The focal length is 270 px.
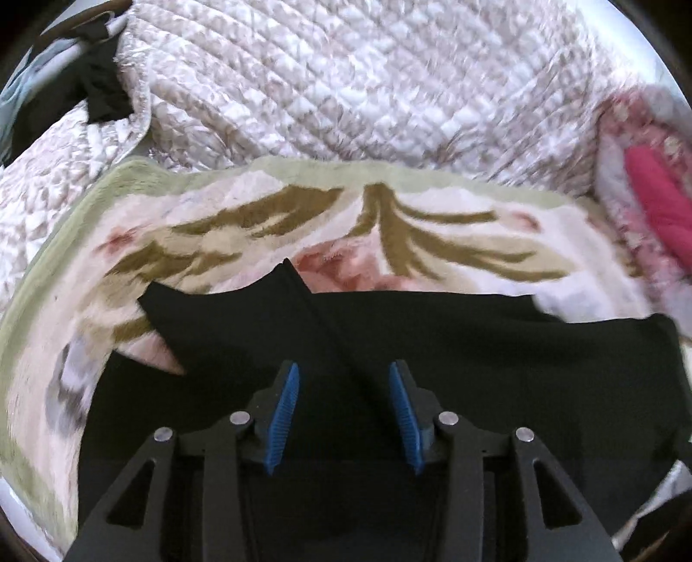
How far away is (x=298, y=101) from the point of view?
0.290 meters

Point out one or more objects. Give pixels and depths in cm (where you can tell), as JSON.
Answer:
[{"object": "floral blanket", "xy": [389, 225], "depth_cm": 25.9}, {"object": "black pants", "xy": [476, 346], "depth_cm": 14.8}, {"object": "pink floral duvet", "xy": [649, 195]}]

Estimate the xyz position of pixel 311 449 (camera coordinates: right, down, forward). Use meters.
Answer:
(-0.014, 0.073, 0.112)

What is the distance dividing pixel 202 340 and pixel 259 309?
4.4 centimetres

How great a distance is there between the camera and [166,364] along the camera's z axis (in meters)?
0.149

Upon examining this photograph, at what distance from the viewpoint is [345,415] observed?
0.125 m

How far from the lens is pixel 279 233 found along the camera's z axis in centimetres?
24.8

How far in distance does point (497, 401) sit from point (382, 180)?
268 millimetres

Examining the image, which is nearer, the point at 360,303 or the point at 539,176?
the point at 360,303

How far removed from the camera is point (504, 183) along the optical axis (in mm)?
365

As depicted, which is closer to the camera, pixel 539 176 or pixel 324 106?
pixel 324 106

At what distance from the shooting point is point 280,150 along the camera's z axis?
0.333m

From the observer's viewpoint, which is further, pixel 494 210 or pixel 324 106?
pixel 324 106

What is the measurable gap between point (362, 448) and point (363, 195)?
0.249 metres

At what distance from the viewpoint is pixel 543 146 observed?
1.025 feet

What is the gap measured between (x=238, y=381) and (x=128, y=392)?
79 mm

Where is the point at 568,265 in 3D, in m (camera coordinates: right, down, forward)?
(0.258, -0.037, 0.220)

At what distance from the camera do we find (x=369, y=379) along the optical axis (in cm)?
13.7
